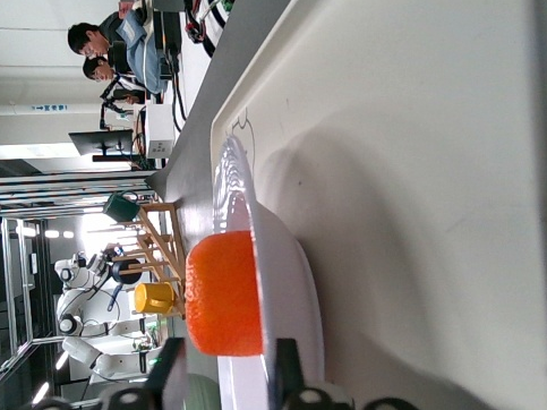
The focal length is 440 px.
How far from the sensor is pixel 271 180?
0.960ft

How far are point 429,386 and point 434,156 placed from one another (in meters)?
0.074

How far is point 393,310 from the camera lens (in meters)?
0.161

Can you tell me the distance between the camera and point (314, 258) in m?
0.229

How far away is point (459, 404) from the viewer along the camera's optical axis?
130 mm

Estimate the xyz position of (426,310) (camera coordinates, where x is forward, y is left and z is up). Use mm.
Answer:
(143, -49, -34)

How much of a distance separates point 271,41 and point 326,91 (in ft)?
0.207

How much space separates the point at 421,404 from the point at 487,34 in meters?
0.115

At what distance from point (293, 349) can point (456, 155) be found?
0.079 meters

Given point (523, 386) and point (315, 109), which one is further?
point (315, 109)

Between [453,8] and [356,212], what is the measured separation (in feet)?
0.276

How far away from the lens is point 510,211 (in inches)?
4.33

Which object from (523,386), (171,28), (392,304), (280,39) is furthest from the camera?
(171,28)

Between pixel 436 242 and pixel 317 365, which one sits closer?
pixel 436 242

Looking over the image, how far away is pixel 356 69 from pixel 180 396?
0.142 m

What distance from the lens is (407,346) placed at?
15.4 centimetres

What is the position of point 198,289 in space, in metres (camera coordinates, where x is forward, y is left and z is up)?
(0.208, 0.036, -0.041)

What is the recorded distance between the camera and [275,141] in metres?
0.278

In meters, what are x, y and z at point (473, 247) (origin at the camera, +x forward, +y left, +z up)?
(0.122, -0.054, -0.012)

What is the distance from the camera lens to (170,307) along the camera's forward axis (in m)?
0.953

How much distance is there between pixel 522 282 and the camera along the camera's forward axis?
10.7cm

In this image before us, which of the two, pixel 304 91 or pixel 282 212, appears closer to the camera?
pixel 304 91

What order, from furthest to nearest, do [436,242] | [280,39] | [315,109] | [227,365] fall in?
[227,365] > [280,39] > [315,109] > [436,242]
